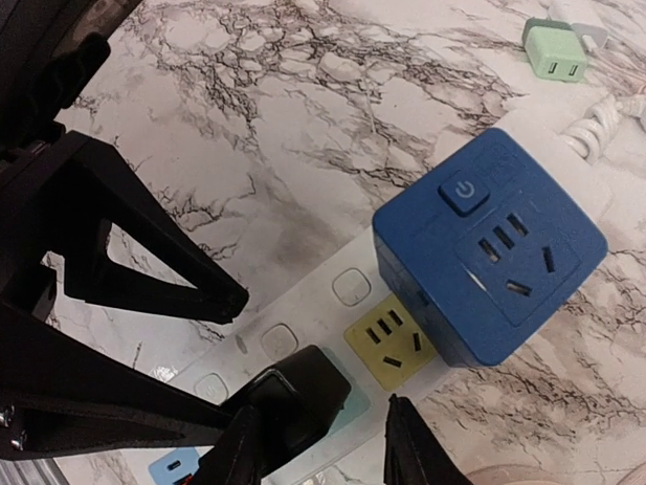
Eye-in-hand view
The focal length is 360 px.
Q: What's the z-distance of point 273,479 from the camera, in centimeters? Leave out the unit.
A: 13.8
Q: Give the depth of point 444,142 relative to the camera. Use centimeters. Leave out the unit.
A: 21.3
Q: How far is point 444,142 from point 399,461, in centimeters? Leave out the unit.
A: 18.6
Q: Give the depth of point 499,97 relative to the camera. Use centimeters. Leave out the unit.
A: 21.7
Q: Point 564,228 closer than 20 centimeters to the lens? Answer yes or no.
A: Yes
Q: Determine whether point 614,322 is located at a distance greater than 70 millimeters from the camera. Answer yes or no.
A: Yes
